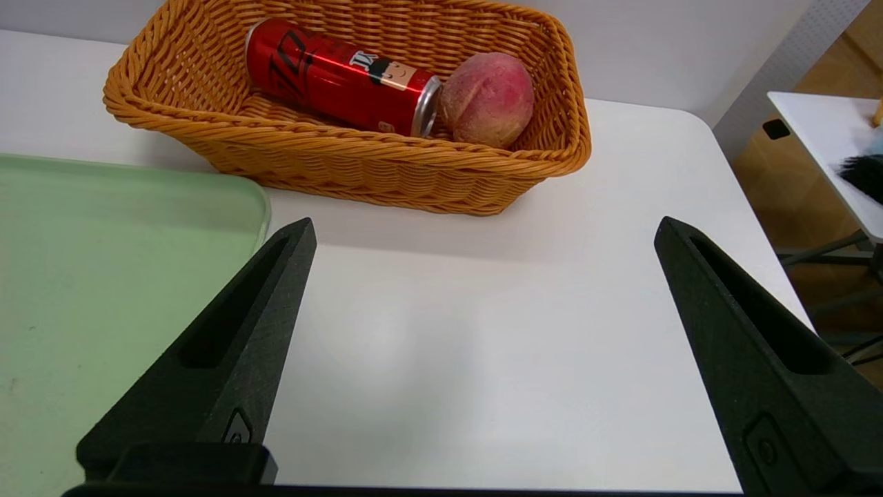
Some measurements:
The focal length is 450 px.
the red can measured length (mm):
158
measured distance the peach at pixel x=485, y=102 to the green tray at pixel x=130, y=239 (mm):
264
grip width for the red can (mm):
56
